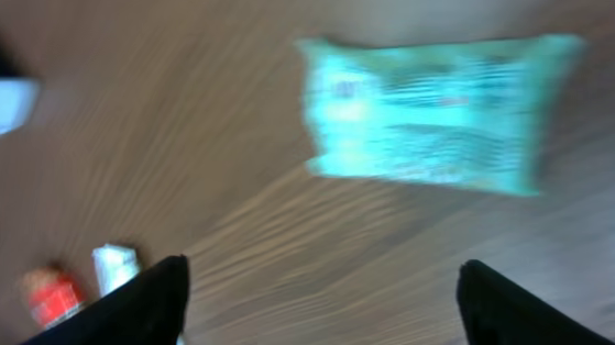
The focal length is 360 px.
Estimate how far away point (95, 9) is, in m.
0.289
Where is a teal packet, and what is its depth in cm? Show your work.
Pixel: (429, 113)
Edges: (305, 120), (548, 114)
Size in pixels = √((548 − 305)² + (120 − 114)²) = 243 px
True size ≈ 14.2 cm
Distance from the camera = focal length × true size ÷ size in pixels = 360 × 14.2 ÷ 243 = 21.0 cm
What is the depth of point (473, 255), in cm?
22.5
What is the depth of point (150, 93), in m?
0.295
